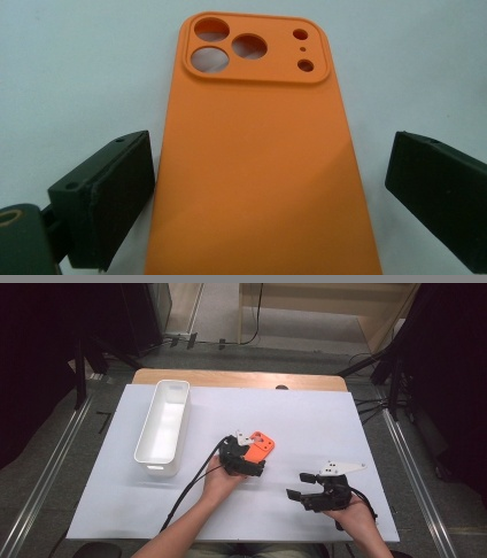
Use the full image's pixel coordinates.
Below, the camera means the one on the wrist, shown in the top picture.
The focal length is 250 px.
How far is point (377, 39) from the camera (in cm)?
14.7
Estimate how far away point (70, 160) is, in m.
0.099
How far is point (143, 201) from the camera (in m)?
0.080
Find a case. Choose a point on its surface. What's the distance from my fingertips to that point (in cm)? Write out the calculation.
Where the fingertips would meet: at (265, 141), depth: about 11.2 cm
Case: at (258, 172), depth: about 9.1 cm
Forward = object depth - fingertip depth = 9.1 - 11.2 = -2.1 cm
Right of the fingertips: about -0.4 cm
Down from the fingertips: about 1.1 cm
Straight-line distance = sqrt(forward^2 + right^2 + down^2) = sqrt((-2.1)^2 + (-0.4)^2 + 1.1^2) = 2.4 cm
